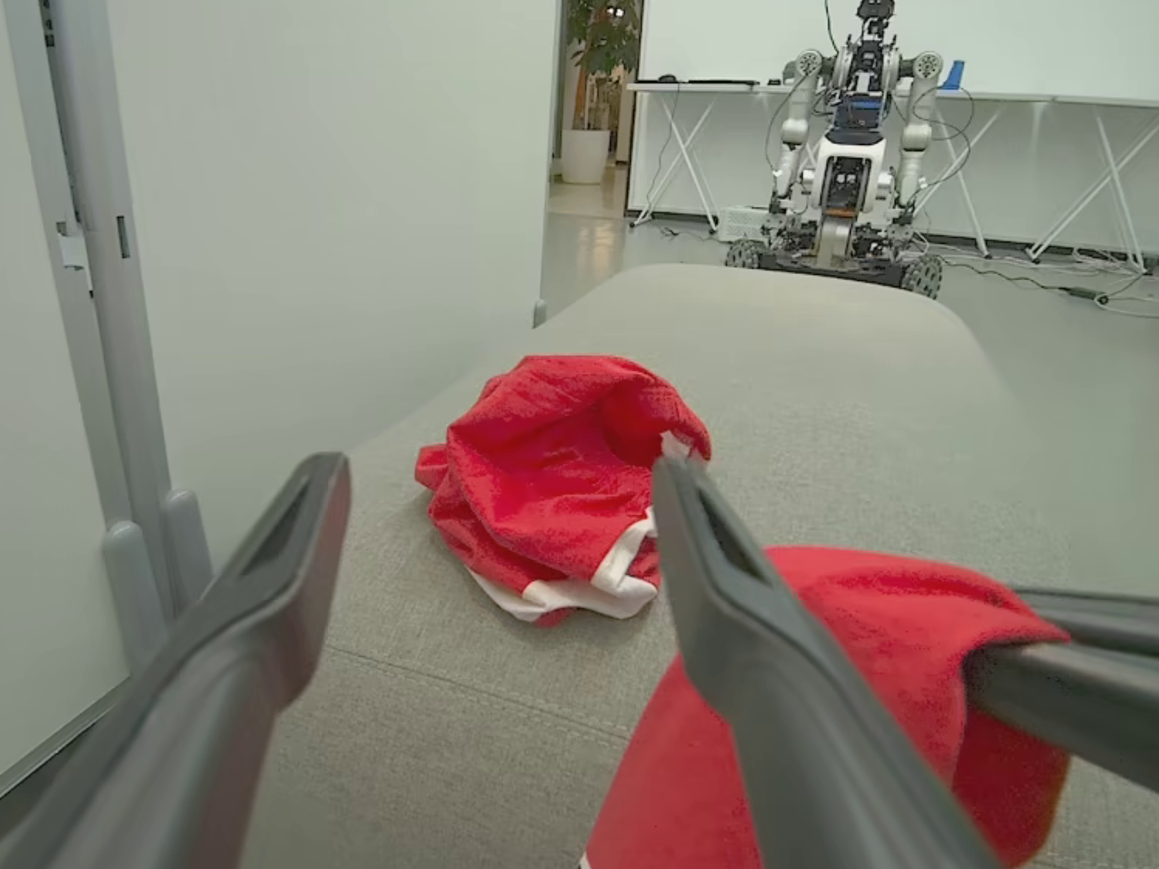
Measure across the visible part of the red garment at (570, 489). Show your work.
Actual span ≈ 14.3 cm
Edges: (480, 582), (671, 387)
Span in the image = √((671 − 480)² + (582 − 387)²) = 273 px
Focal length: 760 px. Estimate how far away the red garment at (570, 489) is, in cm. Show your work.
Depth = focal length × actual span / span in the image = 760 × 14.3 / 273 = 39.8 cm
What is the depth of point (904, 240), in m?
2.275
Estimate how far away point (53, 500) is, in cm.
60.3
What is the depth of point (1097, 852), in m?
0.281
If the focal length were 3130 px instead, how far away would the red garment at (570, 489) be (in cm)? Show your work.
Depth = focal length × actual span / span in the image = 3130 × 14.3 / 273 = 164.0 cm
